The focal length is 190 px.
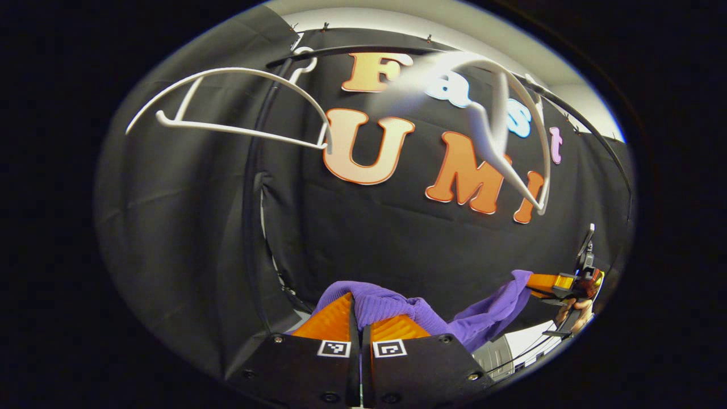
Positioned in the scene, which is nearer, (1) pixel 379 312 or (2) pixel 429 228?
(1) pixel 379 312

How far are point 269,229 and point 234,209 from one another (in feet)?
0.786

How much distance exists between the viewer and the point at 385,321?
0.093m

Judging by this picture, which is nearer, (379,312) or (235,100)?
(379,312)

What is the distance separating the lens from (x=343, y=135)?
65.9cm

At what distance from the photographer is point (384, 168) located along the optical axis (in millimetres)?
678

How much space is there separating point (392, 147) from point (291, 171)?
0.454m

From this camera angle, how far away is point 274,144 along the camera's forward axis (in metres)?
0.706

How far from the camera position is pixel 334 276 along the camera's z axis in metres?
0.896

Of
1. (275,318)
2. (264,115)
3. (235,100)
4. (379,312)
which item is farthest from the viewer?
(275,318)

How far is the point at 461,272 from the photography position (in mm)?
798

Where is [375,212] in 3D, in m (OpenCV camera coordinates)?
(0.051, 0.024, 0.752)

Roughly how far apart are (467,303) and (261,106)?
1.659 meters

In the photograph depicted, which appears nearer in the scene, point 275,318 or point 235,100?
point 235,100

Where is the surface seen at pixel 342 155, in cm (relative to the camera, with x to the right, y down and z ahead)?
(-8.3, -23.3, 68.3)

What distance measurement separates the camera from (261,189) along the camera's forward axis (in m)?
0.764

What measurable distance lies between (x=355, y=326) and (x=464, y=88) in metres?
0.978

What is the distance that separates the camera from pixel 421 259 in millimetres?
794

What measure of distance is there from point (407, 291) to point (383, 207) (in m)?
0.543

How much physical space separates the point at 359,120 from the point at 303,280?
3.375ft

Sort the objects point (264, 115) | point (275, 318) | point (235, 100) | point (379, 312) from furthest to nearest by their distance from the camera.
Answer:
point (275, 318), point (264, 115), point (235, 100), point (379, 312)

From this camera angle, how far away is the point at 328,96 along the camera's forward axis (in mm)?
624

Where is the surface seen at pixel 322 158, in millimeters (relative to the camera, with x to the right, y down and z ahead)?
(-169, -233, 718)
